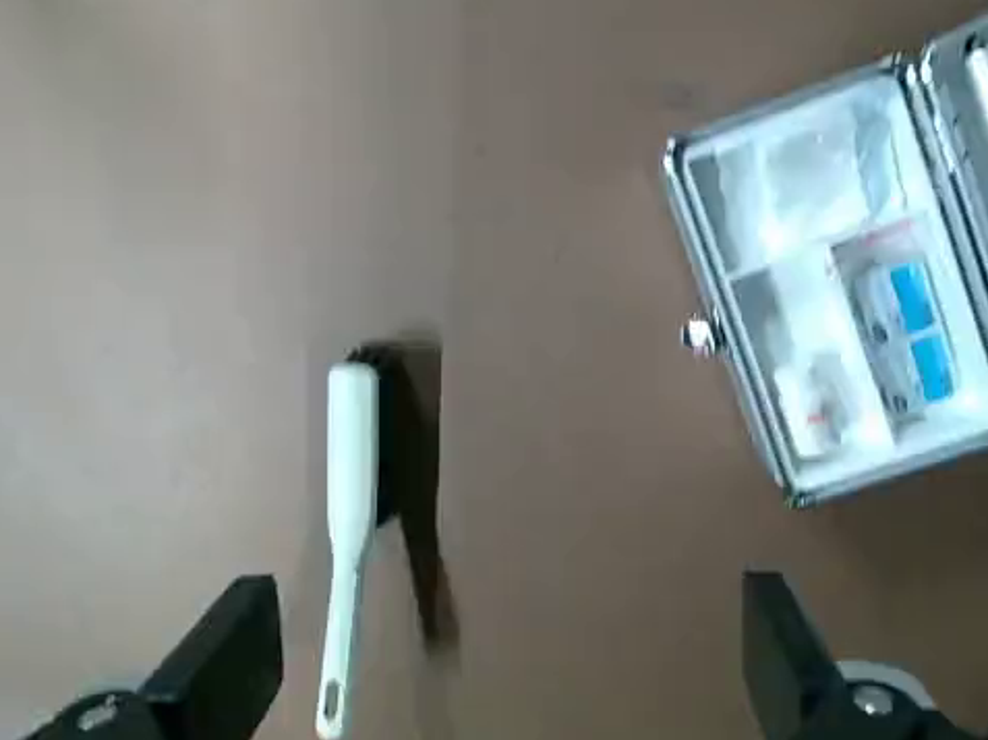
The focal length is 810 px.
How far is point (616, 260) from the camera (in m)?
0.62
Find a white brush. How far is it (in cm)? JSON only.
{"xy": [355, 384], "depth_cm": 60.0}
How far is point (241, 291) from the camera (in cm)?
64.8
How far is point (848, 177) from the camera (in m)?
0.52
